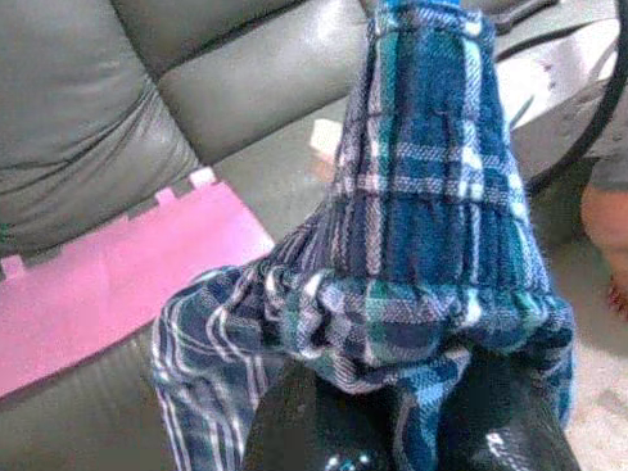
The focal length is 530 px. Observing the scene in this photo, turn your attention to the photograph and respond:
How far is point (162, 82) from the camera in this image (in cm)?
122.0

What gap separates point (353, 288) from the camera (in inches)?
2.40

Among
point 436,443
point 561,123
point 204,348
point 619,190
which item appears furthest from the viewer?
point 619,190

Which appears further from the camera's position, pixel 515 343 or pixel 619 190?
pixel 619 190

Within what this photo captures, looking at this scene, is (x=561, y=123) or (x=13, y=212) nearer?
(x=561, y=123)

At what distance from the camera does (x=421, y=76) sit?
6.3cm

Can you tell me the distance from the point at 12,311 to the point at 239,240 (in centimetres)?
42.9

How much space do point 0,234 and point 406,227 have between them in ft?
3.981

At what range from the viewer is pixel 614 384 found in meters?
0.990

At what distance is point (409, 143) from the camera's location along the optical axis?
0.207ft

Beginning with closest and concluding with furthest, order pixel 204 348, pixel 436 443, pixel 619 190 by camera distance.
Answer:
pixel 436 443
pixel 204 348
pixel 619 190

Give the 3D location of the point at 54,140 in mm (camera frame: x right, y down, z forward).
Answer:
(-518, -189, 1091)

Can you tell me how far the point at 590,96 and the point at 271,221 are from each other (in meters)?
0.741

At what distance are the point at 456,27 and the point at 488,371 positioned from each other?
0.043m

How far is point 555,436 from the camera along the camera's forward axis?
60 mm

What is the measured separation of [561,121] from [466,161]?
7.48 inches

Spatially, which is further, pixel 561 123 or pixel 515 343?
pixel 561 123

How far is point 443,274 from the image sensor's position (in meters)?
0.061

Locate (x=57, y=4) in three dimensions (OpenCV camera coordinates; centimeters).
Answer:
(-49.2, -44.3, 105.9)

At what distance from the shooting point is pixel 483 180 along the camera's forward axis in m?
0.064

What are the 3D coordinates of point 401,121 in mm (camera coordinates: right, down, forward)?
(11, -14, 64)

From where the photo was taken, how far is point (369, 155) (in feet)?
0.212
